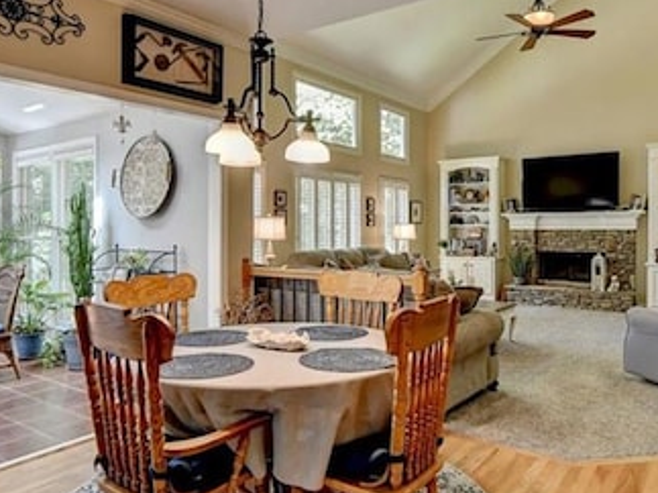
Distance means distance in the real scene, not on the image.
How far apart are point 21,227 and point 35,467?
4491 mm

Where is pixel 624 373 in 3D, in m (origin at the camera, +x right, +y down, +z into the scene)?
(2.57, 1.10, 4.97)

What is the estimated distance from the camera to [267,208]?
6473 millimetres

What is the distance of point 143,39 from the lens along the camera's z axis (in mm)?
3695

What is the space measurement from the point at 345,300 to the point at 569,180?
21.8 feet

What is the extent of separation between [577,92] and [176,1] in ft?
23.6

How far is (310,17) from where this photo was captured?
4.12 m

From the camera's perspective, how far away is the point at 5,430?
3665 millimetres

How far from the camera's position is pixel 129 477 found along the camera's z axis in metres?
1.92

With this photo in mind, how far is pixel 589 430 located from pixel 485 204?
21.2 feet

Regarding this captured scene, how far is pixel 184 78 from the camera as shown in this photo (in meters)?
4.04

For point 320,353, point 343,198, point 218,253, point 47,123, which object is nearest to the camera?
point 320,353

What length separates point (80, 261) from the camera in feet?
16.8

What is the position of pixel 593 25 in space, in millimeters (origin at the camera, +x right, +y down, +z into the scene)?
(4161, -3499, 8671)

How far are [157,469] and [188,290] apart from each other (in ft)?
4.91

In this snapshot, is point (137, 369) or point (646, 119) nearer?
point (137, 369)

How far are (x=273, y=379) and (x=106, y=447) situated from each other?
2.06ft

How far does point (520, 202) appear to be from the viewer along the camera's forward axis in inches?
367

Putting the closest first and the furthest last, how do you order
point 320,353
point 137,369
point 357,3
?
point 137,369 < point 320,353 < point 357,3

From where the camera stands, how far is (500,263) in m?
9.50

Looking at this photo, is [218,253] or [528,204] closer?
[218,253]

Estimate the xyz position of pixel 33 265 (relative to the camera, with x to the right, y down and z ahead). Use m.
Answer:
(-3.64, 0.22, 6.80)

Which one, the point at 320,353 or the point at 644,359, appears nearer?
the point at 320,353
